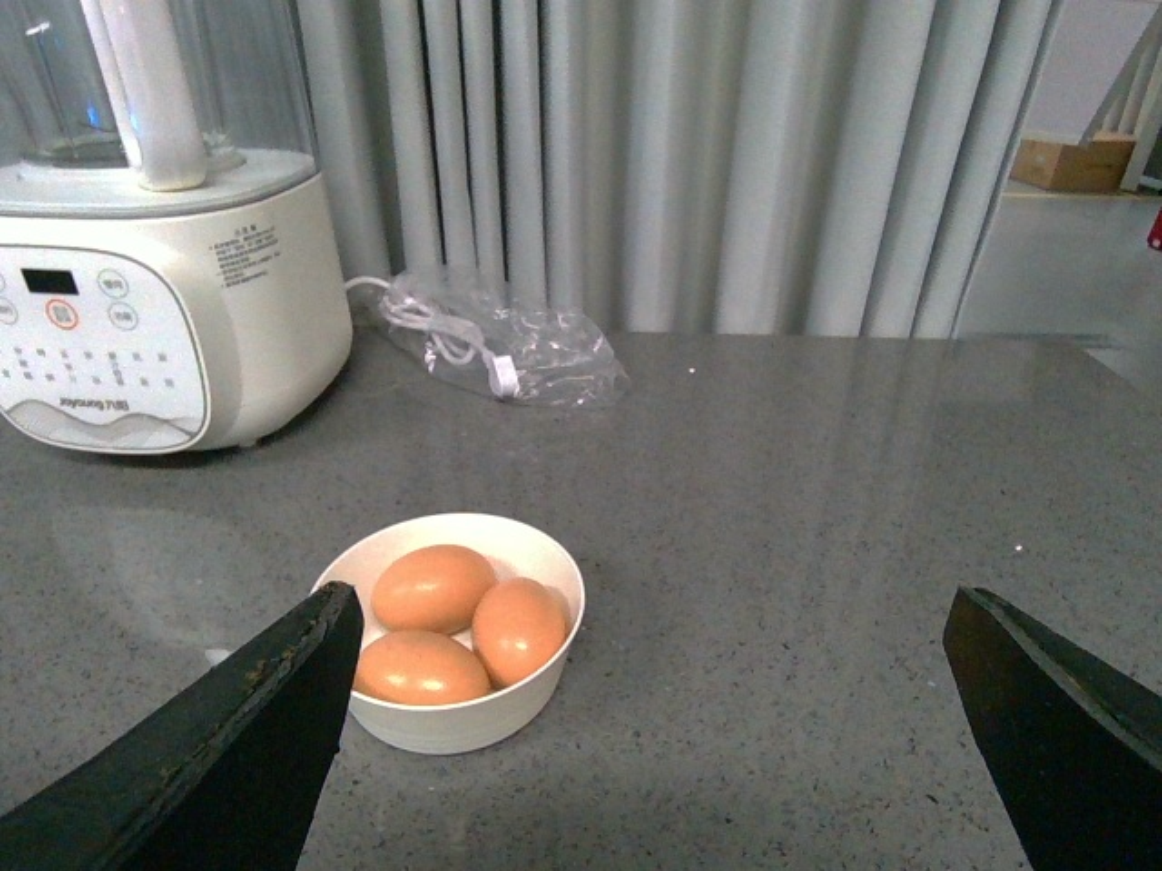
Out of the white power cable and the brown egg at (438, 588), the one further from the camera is the white power cable.
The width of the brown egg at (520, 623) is 43 millimeters.
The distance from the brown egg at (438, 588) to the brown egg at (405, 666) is 49 millimeters.
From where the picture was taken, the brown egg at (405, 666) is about 283 millimeters away.
